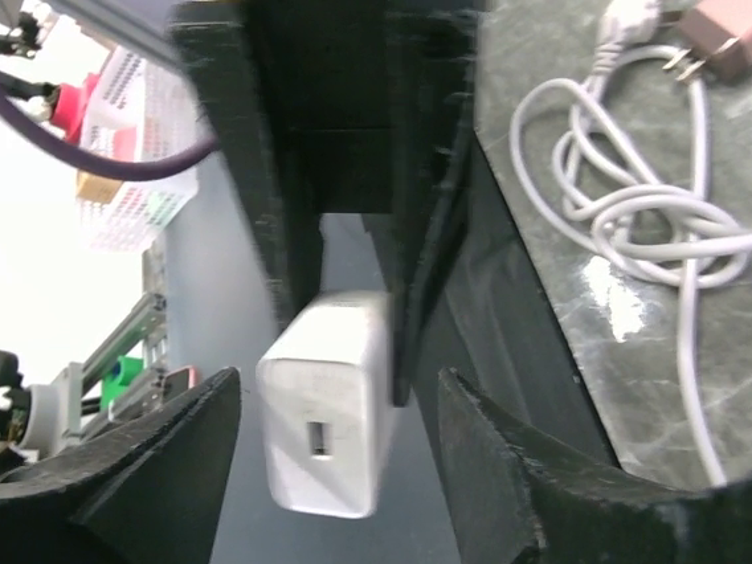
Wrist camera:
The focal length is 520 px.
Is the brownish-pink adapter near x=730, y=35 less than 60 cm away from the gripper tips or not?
yes

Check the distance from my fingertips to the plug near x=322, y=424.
1.3 cm

